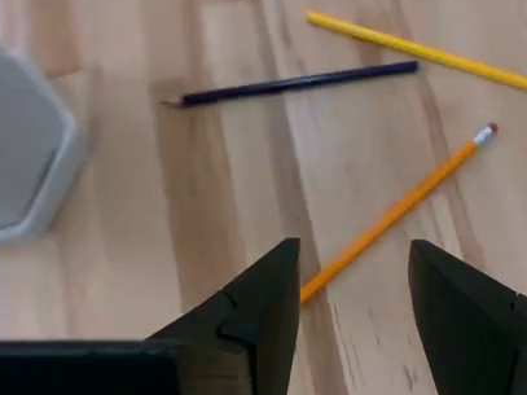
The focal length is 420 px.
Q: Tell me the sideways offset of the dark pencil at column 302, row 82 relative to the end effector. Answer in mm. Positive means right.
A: -26
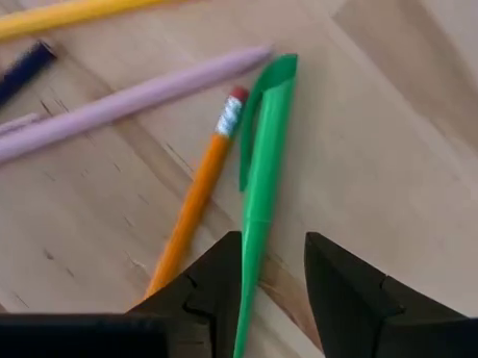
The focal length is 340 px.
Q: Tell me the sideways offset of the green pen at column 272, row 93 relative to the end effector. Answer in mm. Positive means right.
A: -1
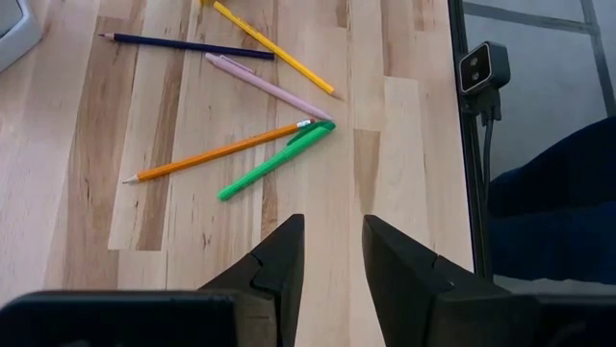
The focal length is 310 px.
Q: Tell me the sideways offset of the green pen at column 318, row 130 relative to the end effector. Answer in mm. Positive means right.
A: -3
